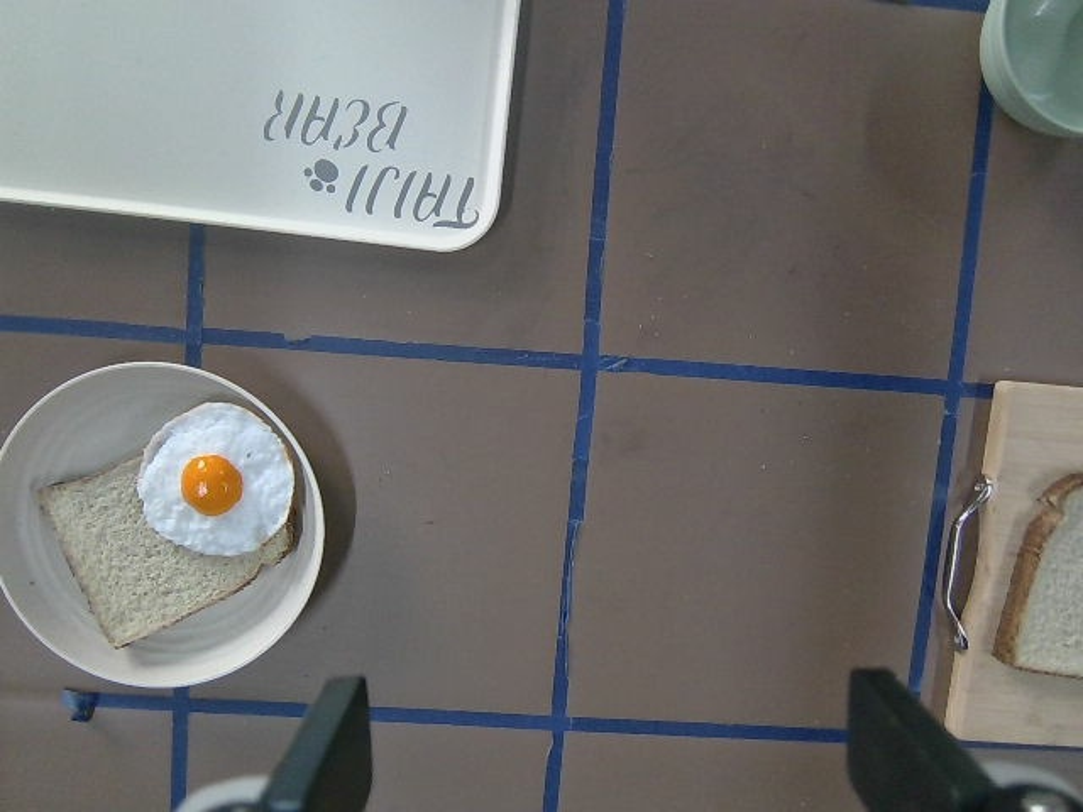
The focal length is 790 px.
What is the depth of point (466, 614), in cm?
50.1
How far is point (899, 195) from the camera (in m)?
0.48
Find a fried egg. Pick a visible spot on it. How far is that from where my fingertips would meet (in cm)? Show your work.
Where the fingertips would meet: pixel (603, 691), depth ≈ 16.0 cm
Fried egg: pixel (215, 472), depth ≈ 45.0 cm
Forward = object depth - fingertip depth = 45.0 - 16.0 = 29.0 cm
Right of the fingertips ≈ -20.0 cm
Down from the fingertips ≈ -2.1 cm
Total distance = √(forward² + right² + down²) = √(29.0² + (-20.0)² + (-2.1)²) = 35.3 cm
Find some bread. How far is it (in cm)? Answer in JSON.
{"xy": [141, 582], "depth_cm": 46.7}
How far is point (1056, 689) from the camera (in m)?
0.51
